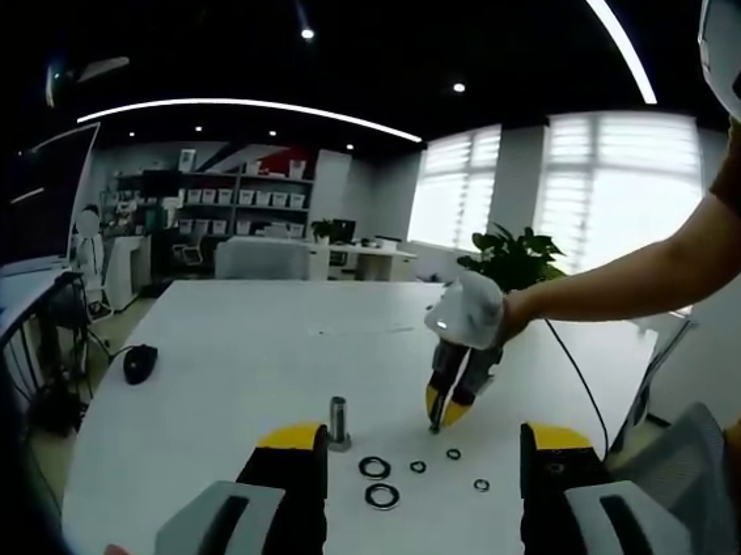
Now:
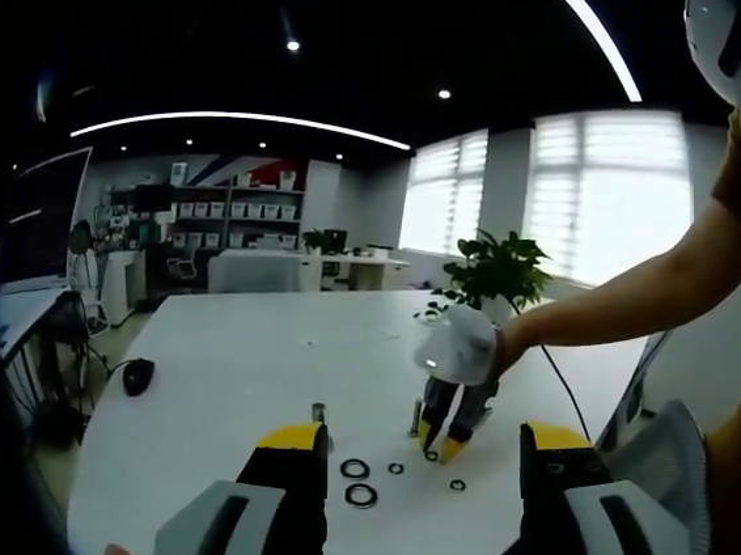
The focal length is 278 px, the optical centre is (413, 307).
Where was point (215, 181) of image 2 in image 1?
[224, 168]
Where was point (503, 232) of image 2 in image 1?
[518, 227]
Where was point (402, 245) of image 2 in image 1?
[411, 237]
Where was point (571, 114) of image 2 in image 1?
[585, 113]
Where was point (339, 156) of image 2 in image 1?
[350, 146]
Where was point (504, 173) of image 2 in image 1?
[516, 169]
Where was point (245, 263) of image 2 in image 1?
[252, 251]
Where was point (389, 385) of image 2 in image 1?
[405, 378]
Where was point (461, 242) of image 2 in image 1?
[476, 236]
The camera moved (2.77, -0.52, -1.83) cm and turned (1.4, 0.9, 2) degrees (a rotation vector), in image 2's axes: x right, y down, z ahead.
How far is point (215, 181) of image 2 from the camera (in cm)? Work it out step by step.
Match in image 1: (224, 168)
Lens distortion: too large to triangulate
Estimated depth ~ 352.2 cm
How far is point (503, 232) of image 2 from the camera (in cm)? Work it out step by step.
Match in image 1: (518, 227)
Lens distortion: too large to triangulate
Estimated depth ~ 272.6 cm
